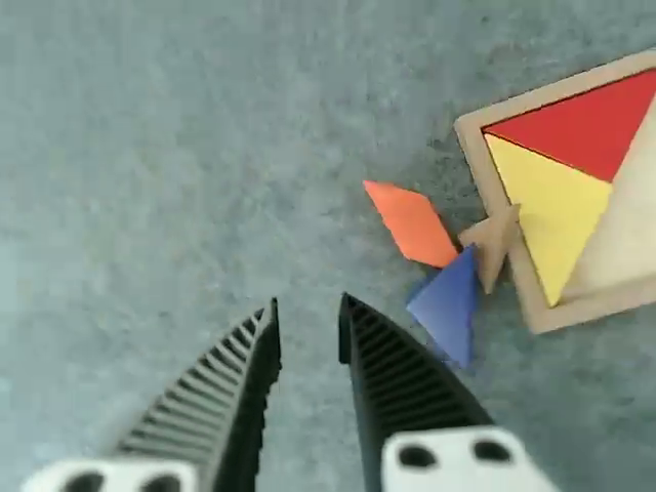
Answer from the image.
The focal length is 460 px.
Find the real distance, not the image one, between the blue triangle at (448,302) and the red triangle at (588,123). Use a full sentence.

The actual distance between the blue triangle at (448,302) and the red triangle at (588,123) is close to 4.6 in.

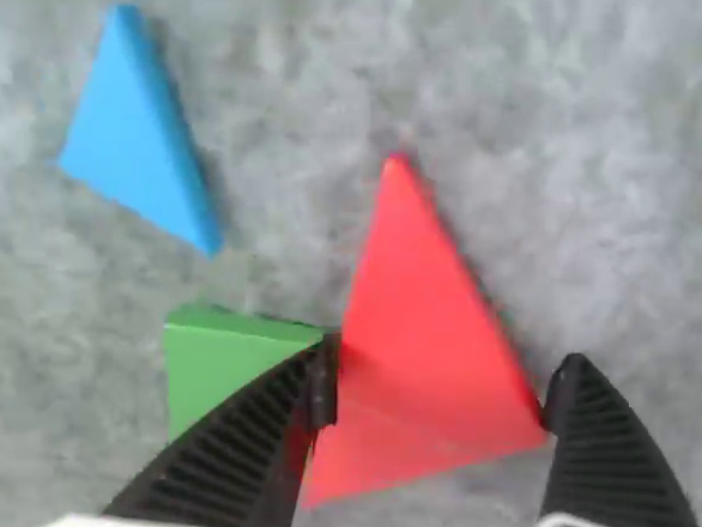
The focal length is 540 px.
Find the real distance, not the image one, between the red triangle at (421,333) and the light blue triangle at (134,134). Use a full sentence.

The actual distance between the red triangle at (421,333) and the light blue triangle at (134,134) is close to 2.8 in.

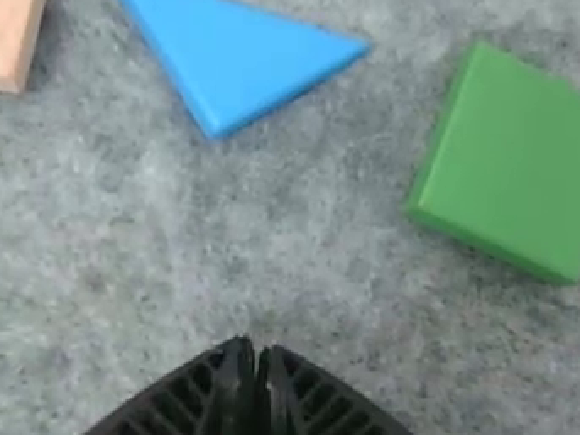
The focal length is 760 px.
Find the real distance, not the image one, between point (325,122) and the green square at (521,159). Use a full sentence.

The actual distance between point (325,122) and the green square at (521,159) is close to 1.5 in.

